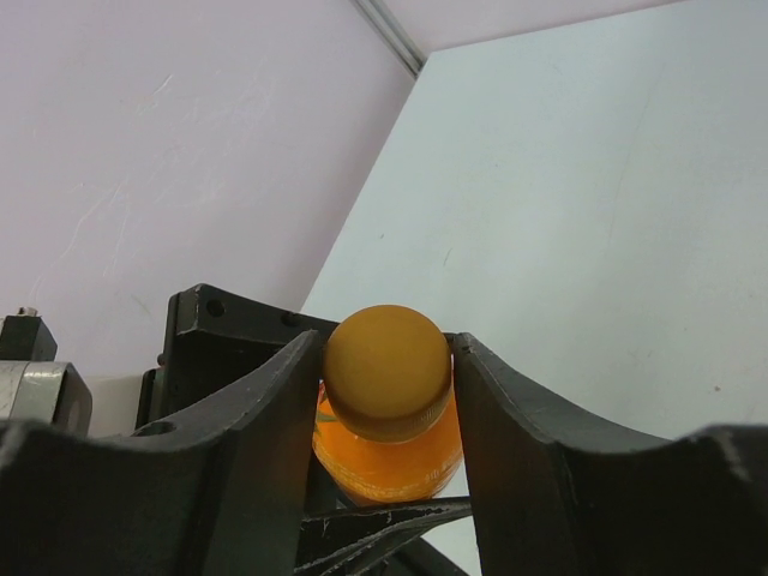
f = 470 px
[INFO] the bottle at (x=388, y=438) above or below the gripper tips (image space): below
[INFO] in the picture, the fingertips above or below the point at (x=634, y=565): above
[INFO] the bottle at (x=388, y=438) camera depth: 5.5 inches
